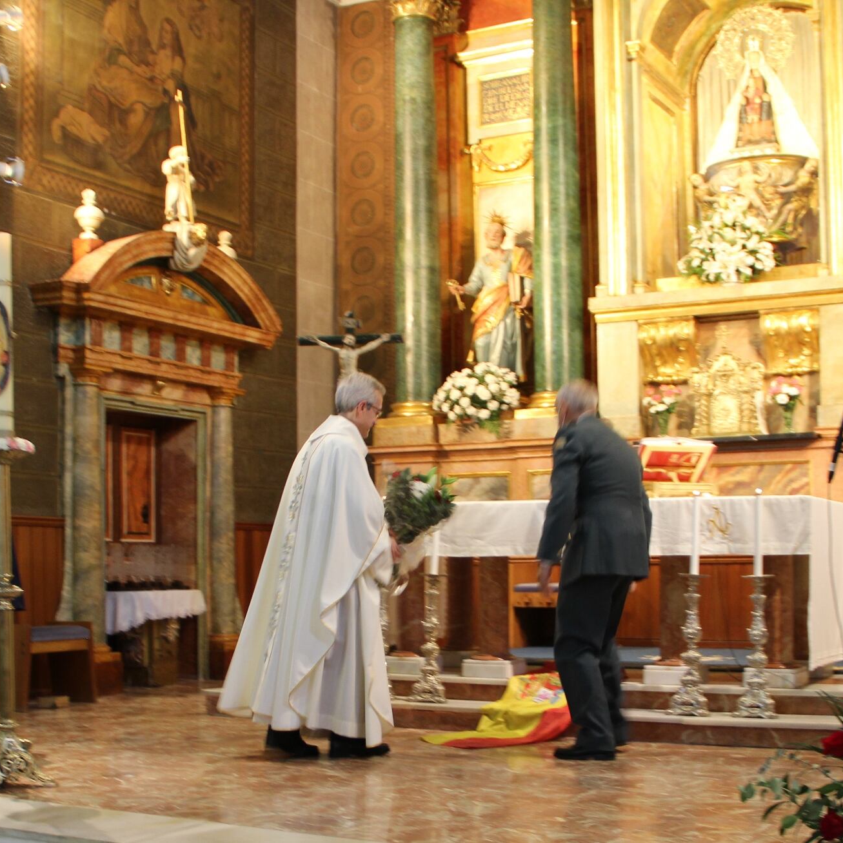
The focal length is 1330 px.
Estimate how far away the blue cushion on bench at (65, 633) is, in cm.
863.3
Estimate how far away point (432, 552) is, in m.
7.414
